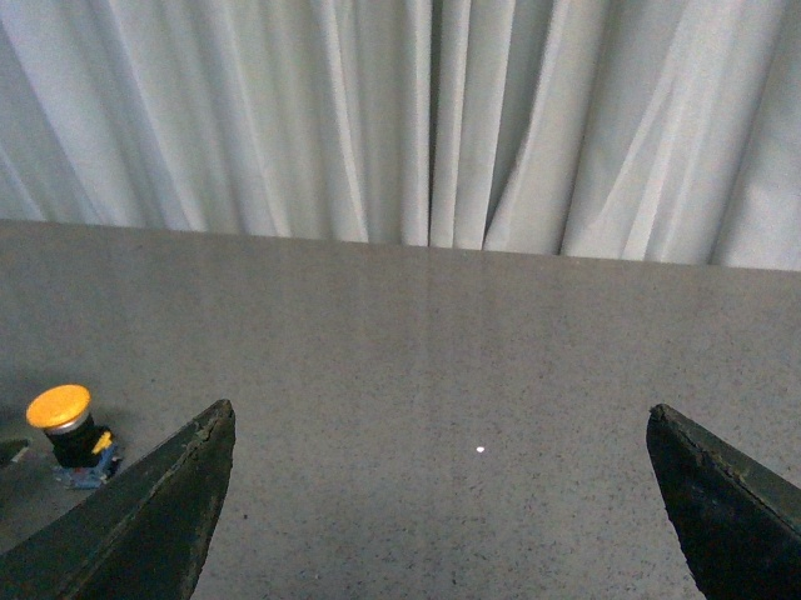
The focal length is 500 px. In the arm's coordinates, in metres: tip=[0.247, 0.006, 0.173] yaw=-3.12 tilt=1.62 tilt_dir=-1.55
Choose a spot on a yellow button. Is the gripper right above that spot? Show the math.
Yellow button: at (63, 403)
Where the gripper would land: below the picture
Gap right in the picture ≈ -0.245 m
Gap up in the picture ≈ 0.193 m
Picture right, in the arm's axes = (cos(yaw), sin(yaw)) = (cos(-3.12), sin(-3.12)) = (-1.000, -0.022)
Picture up, in the arm's axes = (-sin(yaw), cos(yaw)) = (0.022, -1.000)
Move = gap right × picture right + gap up × picture up = -0.245 × (-1.000, -0.022) + 0.193 × (0.022, -1.000) = (0.249, -0.188) m
Target = tip + move = (0.247, 0.006) + (0.249, -0.188) = (0.496, -0.182) m
Distance to move = √(0.249² + (-0.188)²) = 0.312 m
Lined up (within 0.02 m)? 0.312 ≥ 0.02, so no
